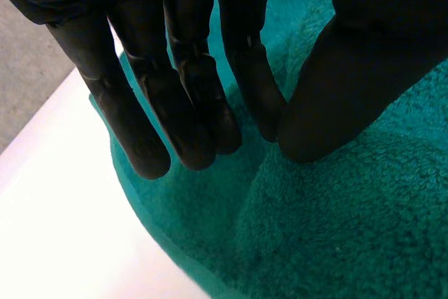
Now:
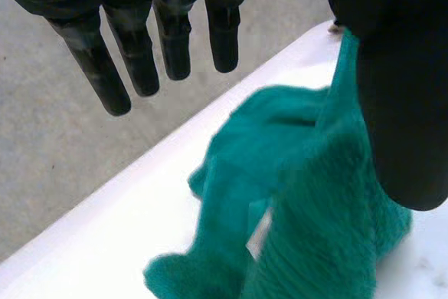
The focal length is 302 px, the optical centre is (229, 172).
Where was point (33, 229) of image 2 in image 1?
[1, 136]
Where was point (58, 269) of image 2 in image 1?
[64, 152]
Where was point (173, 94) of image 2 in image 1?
out of view
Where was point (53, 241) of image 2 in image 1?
[37, 137]
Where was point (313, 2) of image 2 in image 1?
out of view
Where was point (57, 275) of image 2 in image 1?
[67, 157]
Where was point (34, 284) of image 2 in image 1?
[38, 178]
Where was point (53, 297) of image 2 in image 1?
[76, 176]
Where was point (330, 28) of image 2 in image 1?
out of view
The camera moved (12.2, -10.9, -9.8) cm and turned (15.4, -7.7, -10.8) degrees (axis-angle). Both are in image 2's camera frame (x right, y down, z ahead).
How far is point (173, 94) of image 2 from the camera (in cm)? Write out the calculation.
In image 1: out of view, so can't triangulate
Estimated depth ≈ 76.5 cm
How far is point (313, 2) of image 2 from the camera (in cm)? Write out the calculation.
In image 1: out of view, so can't triangulate
Estimated depth ≈ 94.1 cm
